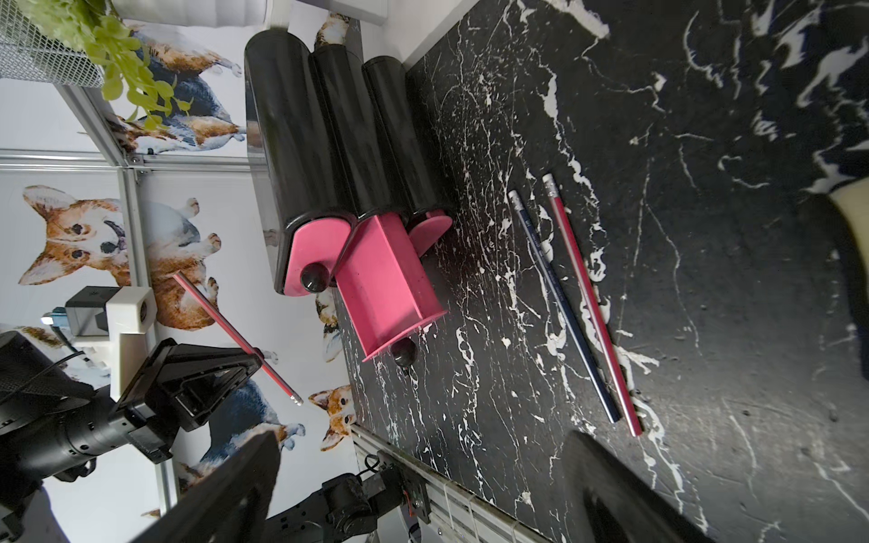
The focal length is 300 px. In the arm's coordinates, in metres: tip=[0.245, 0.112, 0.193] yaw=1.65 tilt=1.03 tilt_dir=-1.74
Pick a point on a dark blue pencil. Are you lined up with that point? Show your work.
Dark blue pencil: pixel (544, 268)
Spot straight below the gripper: (674, 323)
Error right in the image ≈ -0.089 m
Error up in the image ≈ 0.016 m
Image right, in the arm's axes = (cos(yaw), sin(yaw)) = (cos(1.65), sin(1.65)) = (-0.079, 0.997)
Image up, in the arm's axes = (-sin(yaw), cos(yaw)) = (-0.997, -0.079)
Move = error right × image right + error up × image up = -0.089 × (-0.079, 0.997) + 0.016 × (-0.997, -0.079) = (-0.009, -0.090) m
Target = tip + move = (0.245, 0.112) + (-0.009, -0.090) = (0.236, 0.022) m
Length of the move = √((-0.009)² + (-0.090)²) = 0.090 m
Lined up (within 0.02 m)? 0.090 ≥ 0.02, so no
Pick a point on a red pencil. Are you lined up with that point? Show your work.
Red pencil: pixel (556, 202)
Spot straight below the gripper: (674, 323)
Error right in the image ≈ -0.084 m
Error up in the image ≈ 0.066 m
Image right, in the arm's axes = (cos(yaw), sin(yaw)) = (cos(1.65), sin(1.65)) = (-0.079, 0.997)
Image up, in the arm's axes = (-sin(yaw), cos(yaw)) = (-0.997, -0.079)
Move = error right × image right + error up × image up = -0.084 × (-0.079, 0.997) + 0.066 × (-0.997, -0.079) = (-0.059, -0.089) m
Target = tip + move = (0.245, 0.112) + (-0.059, -0.089) = (0.186, 0.023) m
Length of the move = √((-0.059)² + (-0.089)²) = 0.107 m
Lined up (within 0.02 m)? 0.107 ≥ 0.02, so no
